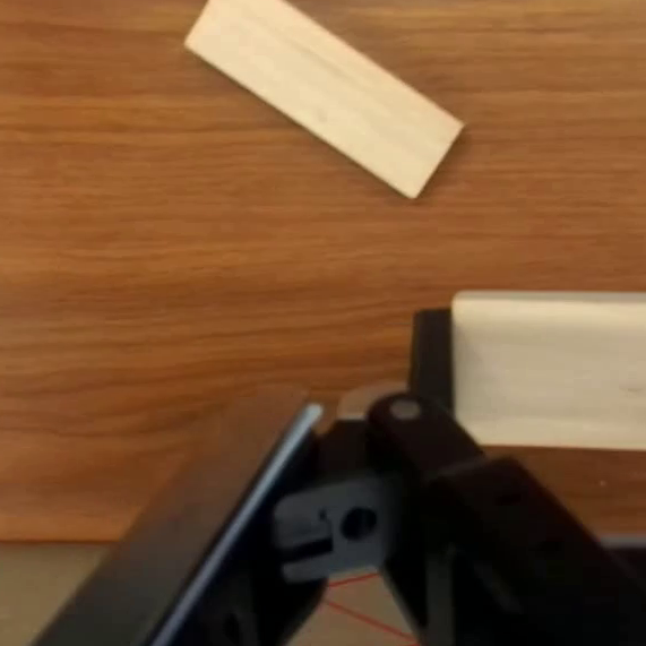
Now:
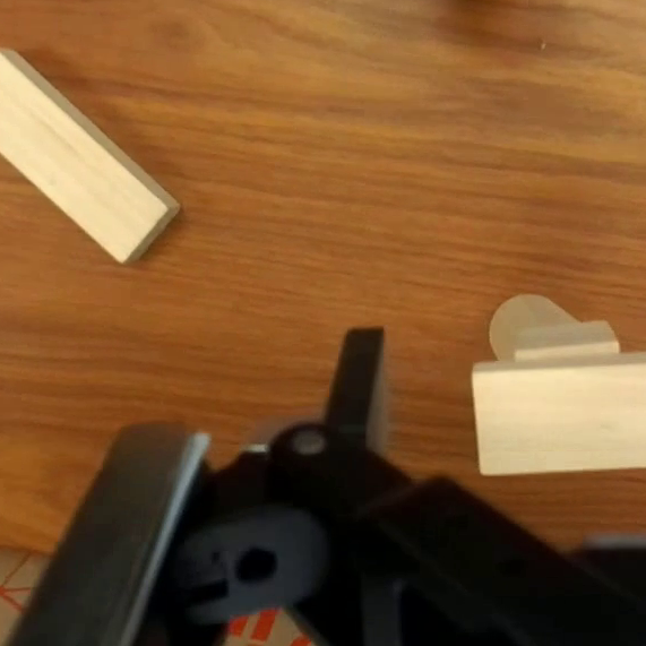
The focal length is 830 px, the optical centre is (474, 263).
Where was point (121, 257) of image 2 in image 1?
[412, 193]
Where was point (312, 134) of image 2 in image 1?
[610, 13]
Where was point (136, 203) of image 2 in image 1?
[426, 126]
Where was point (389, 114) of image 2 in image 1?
out of view
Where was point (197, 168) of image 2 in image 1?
[478, 76]
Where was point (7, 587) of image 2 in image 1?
hidden
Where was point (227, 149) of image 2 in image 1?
[511, 48]
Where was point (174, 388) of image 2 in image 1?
hidden
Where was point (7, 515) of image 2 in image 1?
hidden
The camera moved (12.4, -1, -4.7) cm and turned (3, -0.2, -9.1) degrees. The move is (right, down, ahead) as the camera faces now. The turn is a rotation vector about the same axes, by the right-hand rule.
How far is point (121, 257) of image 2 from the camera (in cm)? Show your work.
Same point in image 1: (412, 193)
Lens distortion: small
With the camera's turn undone = (412, 193) rotated by (-3, 0.2, 9.1) degrees = (423, 228)
Parallax in x = 423 - 121 = 302 px
Pixels from centre = 423 - 474 = -51 px
Depth = (focal length * move right - pixels from centre * move ahead) / parallax = (830 * 12.4 - (-51) * (-4.7)) / 302 = (10292 - 239.7) / 302 = 10052.3 / 302 = 33.3 cm
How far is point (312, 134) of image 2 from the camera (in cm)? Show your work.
Same point in image 1: (610, 13)
Lens distortion: small
With the camera's turn undone = (610, 13) rotated by (-3, 0.2, 9.1) degrees = (645, 84)
Parallax in x = 645 - 312 = 333 px
Pixels from centre = 645 - 474 = 171 px
Depth = (focal length * move right - pixels from centre * move ahead) / parallax = (830 * 12.4 - 171 * (-4.7)) / 333 = (10292 - (-803.7)) / 333 = 11095.7 / 333 = 33.3 cm
